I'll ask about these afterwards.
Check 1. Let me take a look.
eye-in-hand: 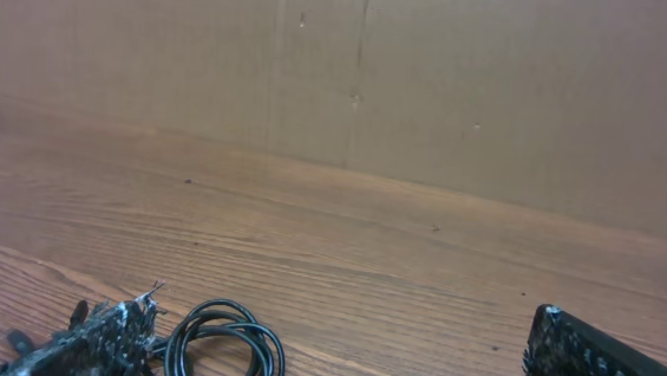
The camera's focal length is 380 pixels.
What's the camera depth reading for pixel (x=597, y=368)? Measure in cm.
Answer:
7.0
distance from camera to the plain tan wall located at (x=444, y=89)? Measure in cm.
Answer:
56.7
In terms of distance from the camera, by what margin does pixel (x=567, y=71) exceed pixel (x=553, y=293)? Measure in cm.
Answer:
10.4
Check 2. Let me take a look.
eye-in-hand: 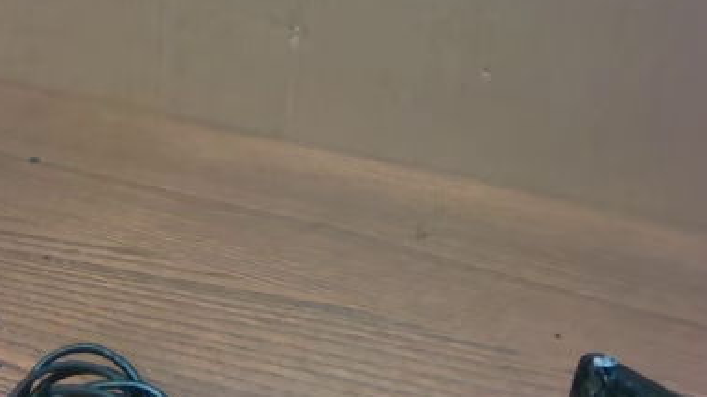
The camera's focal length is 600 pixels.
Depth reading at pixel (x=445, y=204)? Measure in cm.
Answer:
57.6
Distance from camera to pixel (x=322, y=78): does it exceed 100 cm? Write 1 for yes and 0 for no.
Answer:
0
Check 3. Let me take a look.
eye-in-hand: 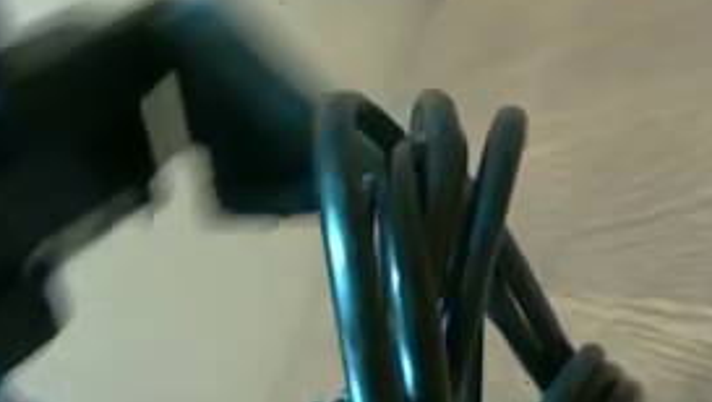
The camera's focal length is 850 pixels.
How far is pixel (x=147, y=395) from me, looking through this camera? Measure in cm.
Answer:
98.1
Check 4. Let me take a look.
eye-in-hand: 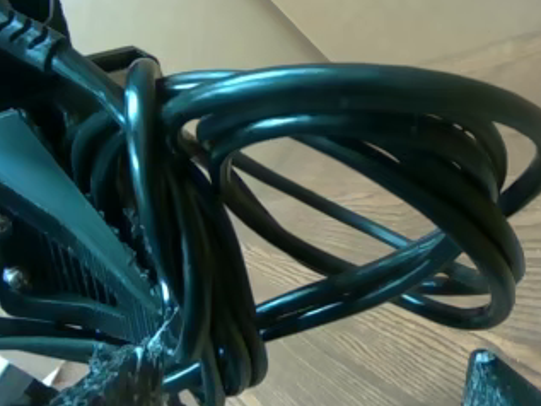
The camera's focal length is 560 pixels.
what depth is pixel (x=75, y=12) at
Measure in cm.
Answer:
98.6
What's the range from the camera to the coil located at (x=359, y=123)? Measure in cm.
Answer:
8.5
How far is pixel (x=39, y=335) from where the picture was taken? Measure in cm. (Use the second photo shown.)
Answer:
34.1
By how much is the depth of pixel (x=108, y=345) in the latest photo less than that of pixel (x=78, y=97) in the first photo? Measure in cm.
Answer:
63.1
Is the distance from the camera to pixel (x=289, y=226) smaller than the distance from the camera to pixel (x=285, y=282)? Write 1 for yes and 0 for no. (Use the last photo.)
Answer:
0
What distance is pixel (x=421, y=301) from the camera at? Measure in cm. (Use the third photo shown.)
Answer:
9.2
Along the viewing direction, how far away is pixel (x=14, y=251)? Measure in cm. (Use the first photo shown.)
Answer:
39.4
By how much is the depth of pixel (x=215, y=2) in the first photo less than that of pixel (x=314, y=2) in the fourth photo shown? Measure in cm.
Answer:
29.6
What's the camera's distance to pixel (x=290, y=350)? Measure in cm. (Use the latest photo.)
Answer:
64.3
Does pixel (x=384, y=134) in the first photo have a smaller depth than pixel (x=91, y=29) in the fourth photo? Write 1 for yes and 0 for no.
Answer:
1
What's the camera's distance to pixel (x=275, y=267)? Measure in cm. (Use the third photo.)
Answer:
103.5
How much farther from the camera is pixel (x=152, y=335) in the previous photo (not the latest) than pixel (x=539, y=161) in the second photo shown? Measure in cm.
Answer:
36.6
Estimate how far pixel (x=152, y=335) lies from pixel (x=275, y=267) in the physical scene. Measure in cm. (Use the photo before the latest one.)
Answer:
15.6
